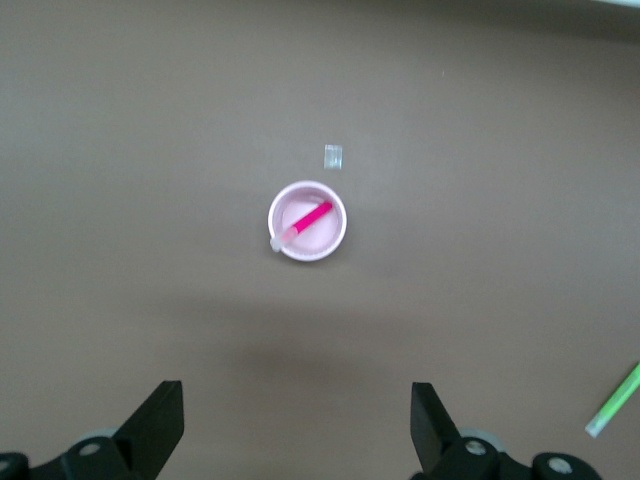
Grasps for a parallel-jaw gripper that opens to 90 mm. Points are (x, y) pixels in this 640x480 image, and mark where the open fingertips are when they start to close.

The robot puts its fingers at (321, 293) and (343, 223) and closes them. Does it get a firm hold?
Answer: No

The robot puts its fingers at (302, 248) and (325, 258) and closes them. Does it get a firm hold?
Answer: No

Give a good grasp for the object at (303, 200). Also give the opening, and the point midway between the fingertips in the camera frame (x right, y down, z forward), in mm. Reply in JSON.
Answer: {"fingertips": [[267, 209], [340, 193]], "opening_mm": 90, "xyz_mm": [-23, -51, 463]}

